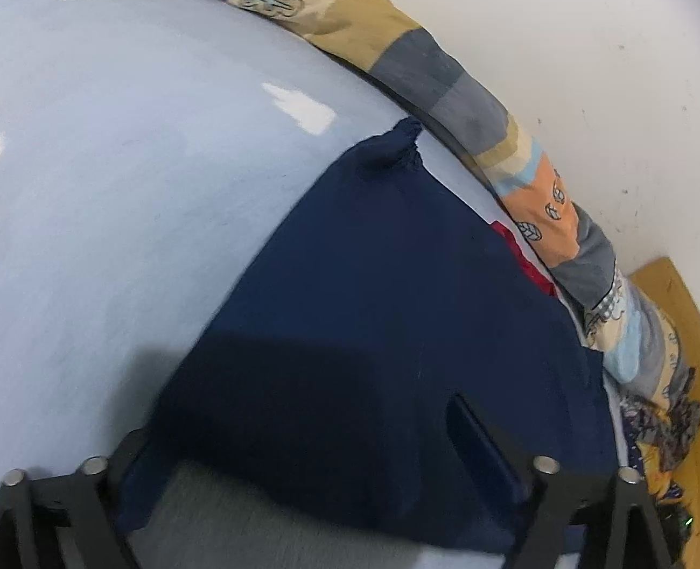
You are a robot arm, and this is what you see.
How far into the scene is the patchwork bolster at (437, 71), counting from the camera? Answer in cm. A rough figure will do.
42 centimeters.
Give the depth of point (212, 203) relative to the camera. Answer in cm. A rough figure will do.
15 centimeters.
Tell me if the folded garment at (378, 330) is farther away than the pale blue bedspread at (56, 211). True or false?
True.
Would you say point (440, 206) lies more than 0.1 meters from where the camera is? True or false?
True.
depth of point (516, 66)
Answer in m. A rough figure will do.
0.75 meters.
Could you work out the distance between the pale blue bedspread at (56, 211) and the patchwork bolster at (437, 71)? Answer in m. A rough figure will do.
0.52 meters.
